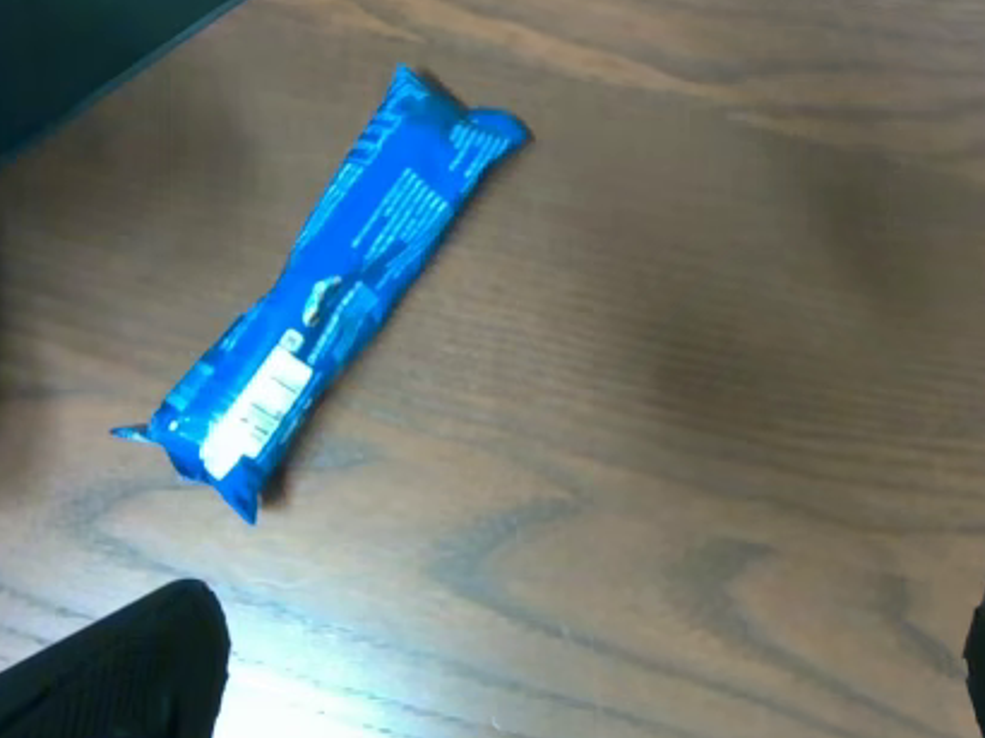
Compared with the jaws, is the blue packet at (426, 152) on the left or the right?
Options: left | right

left

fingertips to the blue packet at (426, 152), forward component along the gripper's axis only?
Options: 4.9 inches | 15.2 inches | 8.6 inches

8.6 inches

